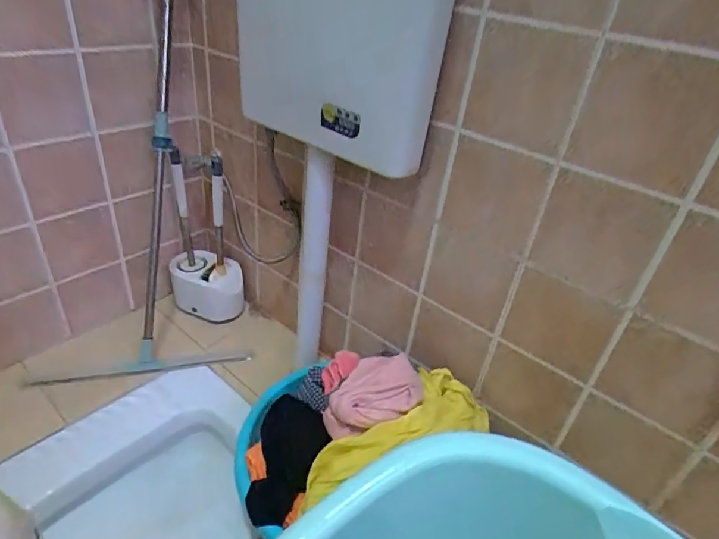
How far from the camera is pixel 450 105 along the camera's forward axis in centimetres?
70.9

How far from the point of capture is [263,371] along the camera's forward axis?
1.09 meters

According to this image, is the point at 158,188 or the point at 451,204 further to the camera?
the point at 158,188

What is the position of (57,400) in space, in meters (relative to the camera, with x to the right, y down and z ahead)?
(-0.637, 0.276, 0.997)

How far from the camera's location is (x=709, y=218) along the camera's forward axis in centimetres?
53.6

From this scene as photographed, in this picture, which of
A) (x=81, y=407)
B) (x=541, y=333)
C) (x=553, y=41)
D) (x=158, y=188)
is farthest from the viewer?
(x=158, y=188)

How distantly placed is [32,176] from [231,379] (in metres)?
0.61

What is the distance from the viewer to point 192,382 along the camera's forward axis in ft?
3.44

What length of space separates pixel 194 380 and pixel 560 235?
0.82m

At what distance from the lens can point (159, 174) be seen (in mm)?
1084

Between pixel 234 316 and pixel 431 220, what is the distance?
0.64 m

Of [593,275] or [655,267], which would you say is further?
[593,275]

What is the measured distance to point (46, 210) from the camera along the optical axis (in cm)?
106.4

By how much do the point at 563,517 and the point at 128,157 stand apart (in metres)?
1.07

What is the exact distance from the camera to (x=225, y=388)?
105.9 cm

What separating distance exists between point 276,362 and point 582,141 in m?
0.80

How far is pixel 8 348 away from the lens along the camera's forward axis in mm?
1004

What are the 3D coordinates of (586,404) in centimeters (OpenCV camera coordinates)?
(34.7, 20.7, 72.3)

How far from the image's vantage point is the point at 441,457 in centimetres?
45.9

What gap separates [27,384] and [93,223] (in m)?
0.36

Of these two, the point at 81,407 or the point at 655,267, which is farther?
the point at 81,407

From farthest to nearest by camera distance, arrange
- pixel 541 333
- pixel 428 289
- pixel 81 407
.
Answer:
pixel 81 407 > pixel 428 289 > pixel 541 333

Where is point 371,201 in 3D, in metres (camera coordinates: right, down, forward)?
(0.022, -0.123, 0.857)
